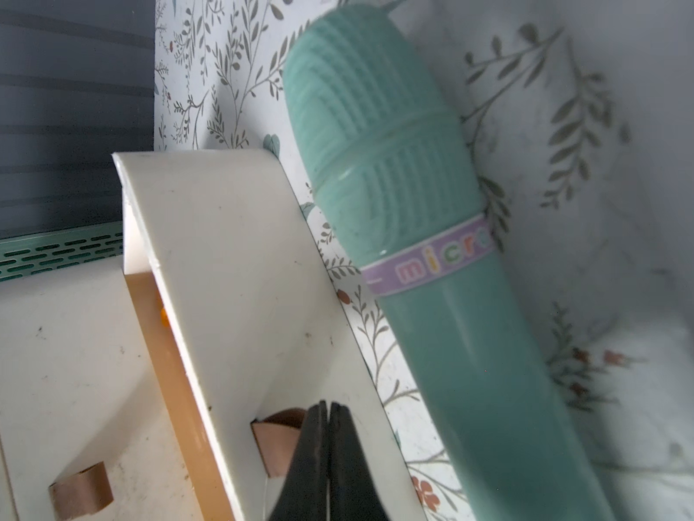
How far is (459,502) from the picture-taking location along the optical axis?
13.1 cm

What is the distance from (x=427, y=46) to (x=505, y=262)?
2.74 inches

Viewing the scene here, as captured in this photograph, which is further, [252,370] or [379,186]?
[252,370]

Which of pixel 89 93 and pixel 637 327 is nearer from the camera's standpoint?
pixel 637 327

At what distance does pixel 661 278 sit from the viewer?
0.235 feet

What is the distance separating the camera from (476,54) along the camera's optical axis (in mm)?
86

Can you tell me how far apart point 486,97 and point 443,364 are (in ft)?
0.237

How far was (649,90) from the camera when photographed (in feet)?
0.216

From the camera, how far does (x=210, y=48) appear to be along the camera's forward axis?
197mm

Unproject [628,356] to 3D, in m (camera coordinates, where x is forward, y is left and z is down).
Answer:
(0.079, -0.072, 0.023)

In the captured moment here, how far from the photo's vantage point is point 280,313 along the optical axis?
13.2 cm

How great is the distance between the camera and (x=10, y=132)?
305 millimetres

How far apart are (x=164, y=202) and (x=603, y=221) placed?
14.5 centimetres

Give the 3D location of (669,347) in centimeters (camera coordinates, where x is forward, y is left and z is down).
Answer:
(7.4, -7.6, 1.9)

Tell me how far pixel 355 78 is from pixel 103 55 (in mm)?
381

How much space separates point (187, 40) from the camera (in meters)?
0.219

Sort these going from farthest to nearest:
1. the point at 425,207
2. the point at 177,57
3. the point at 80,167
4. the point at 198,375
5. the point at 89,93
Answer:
1. the point at 80,167
2. the point at 89,93
3. the point at 177,57
4. the point at 198,375
5. the point at 425,207

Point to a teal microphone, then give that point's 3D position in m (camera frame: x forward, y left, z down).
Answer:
(424, 234), at (0.073, -0.019, -0.006)
